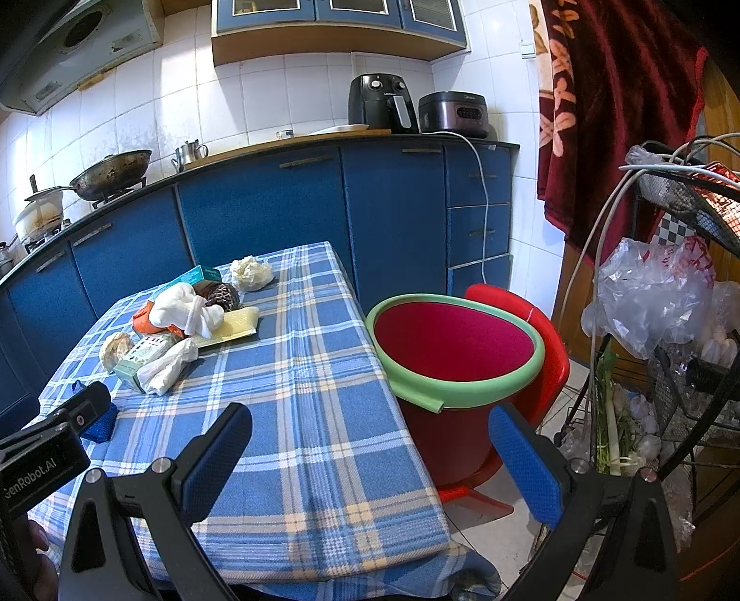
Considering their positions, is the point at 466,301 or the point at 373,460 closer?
the point at 373,460

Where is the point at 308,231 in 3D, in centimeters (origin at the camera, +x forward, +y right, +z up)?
(80.5, -17.8, 20.1)

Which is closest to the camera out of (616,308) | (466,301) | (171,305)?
(171,305)

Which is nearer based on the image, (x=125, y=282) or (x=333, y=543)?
(x=333, y=543)

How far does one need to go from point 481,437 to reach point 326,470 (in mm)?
242

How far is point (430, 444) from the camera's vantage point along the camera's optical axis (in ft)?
1.061

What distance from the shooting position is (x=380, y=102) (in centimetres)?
88.4

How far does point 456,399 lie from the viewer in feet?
0.891

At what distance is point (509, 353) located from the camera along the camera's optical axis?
16.39 inches

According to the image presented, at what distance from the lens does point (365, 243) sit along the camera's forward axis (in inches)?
35.50

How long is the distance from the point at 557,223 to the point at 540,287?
1.824ft

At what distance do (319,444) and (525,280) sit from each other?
4.229 feet

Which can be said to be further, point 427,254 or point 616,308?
point 427,254

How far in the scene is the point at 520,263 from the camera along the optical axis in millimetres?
1203

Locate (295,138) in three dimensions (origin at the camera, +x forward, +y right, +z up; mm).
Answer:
(668, -198, 438)

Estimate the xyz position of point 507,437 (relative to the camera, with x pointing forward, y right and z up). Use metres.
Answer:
(0.087, 0.050, -0.049)

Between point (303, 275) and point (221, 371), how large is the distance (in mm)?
222

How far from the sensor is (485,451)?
347mm

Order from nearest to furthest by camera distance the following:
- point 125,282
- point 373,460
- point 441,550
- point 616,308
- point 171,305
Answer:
point 441,550 < point 373,460 < point 171,305 < point 616,308 < point 125,282

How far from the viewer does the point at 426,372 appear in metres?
0.514

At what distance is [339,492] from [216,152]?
1.292 meters

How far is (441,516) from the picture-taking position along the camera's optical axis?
0.412 feet

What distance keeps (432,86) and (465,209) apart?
874mm
